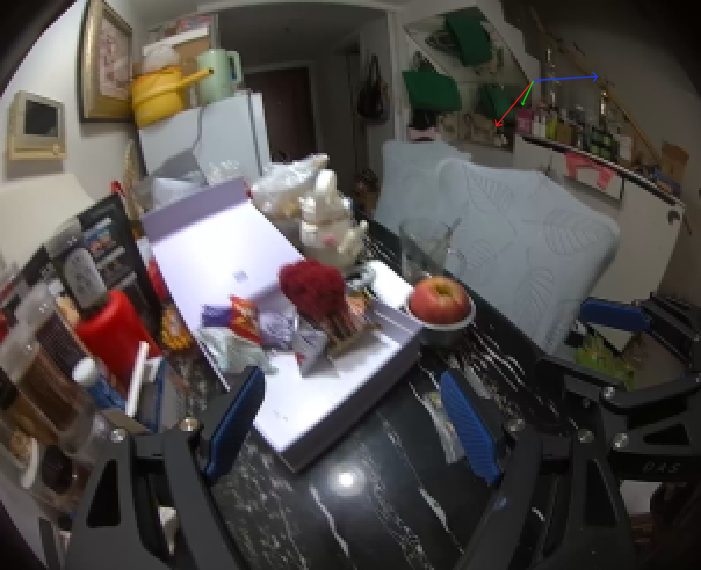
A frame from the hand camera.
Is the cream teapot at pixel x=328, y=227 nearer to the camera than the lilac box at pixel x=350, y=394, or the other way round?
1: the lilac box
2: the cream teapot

1

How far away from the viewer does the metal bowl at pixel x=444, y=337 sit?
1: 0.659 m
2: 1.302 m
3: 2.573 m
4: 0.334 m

4

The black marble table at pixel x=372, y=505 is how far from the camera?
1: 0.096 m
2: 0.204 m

2

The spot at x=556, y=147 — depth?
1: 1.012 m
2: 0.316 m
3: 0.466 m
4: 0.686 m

1

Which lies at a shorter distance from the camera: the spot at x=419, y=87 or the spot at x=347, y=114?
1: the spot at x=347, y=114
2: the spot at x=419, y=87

2

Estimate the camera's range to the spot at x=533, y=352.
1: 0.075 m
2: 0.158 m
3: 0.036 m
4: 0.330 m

4

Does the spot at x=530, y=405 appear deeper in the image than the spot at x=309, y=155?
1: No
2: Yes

1

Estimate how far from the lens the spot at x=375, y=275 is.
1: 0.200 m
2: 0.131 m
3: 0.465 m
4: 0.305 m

3

